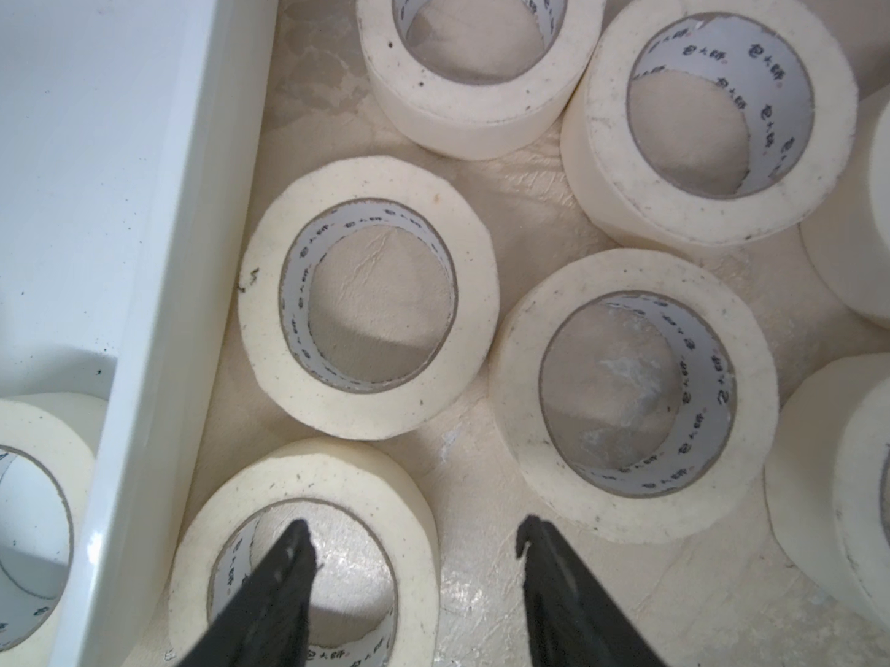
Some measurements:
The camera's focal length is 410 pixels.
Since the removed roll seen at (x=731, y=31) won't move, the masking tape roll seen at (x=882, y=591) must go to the left in the image to meet it.
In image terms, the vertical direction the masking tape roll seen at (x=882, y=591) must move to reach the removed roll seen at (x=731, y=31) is up.
